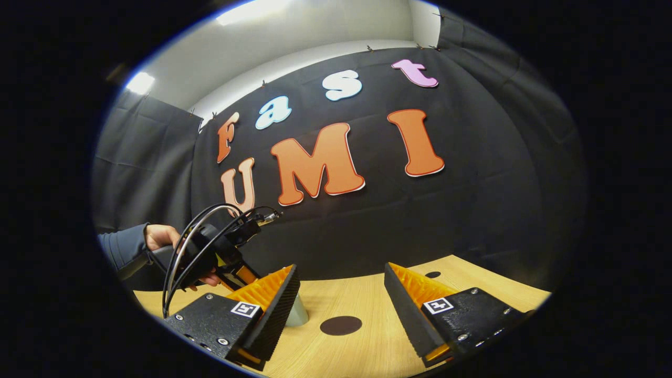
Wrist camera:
The additional distance from the camera to the cup at (x=298, y=316), beyond pixel (x=273, y=301), is seventeen centimetres.
Between pixel (x=276, y=161) and pixel (x=407, y=248), the distance is sixty-six centimetres.
The distance from the camera to pixel (x=343, y=298) is forty centimetres.
Pixel (x=276, y=161) appears at a camera distance of sixty-nine centimetres.
